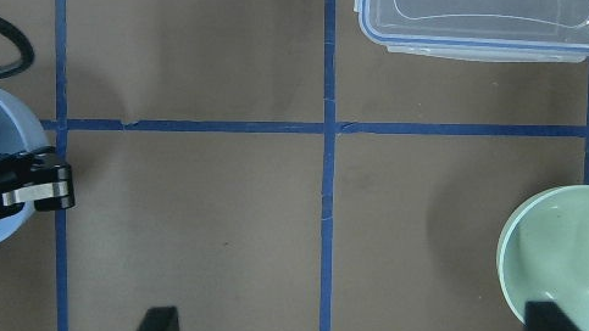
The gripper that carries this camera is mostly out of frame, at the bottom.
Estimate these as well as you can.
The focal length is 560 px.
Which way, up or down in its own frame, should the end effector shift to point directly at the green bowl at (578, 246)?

down

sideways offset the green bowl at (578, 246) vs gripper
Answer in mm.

right 236

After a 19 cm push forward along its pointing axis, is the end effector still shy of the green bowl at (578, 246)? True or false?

True

